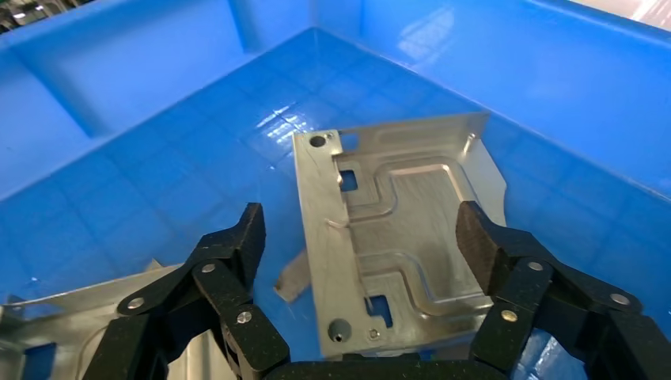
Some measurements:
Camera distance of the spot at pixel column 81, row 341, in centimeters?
It's 18.6 centimeters away.
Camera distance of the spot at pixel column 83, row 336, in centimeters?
It's 18.8 centimeters away.
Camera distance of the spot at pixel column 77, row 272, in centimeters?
It's 20.9 centimeters away.
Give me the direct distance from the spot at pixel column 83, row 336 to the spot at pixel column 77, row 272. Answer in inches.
Around 1.7 inches, point to point.
